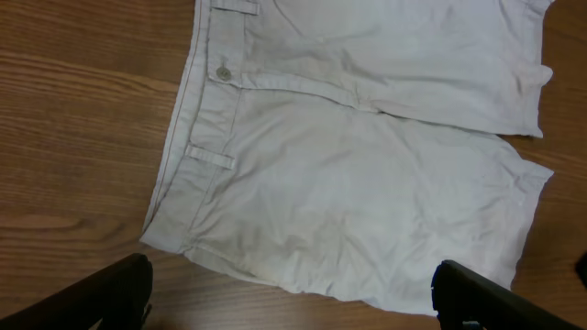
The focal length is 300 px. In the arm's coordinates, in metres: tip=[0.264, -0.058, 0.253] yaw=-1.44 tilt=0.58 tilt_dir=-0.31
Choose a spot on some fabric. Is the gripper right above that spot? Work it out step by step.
Fabric: at (323, 193)
Going straight down, the gripper lands at: (234, 209)
Offset right in the image: about 0.107 m
Offset up in the image: about 0.017 m
Image right, in the arm's axes = (cos(yaw), sin(yaw)) = (cos(-1.44), sin(-1.44)) = (0.130, -0.991)
Image up, in the arm's axes = (-sin(yaw), cos(yaw)) = (0.991, 0.130)
Move = offset right * image right + offset up * image up = 0.107 * (0.130, -0.991) + 0.017 * (0.991, 0.130) = (0.031, -0.104) m
Target = tip + move = (0.264, -0.058) + (0.031, -0.104) = (0.295, -0.162) m
Distance to move = sqrt(0.031^2 + (-0.104)^2) = 0.109 m
Lined up (within 0.02 m)? 0.109 >= 0.02, so no
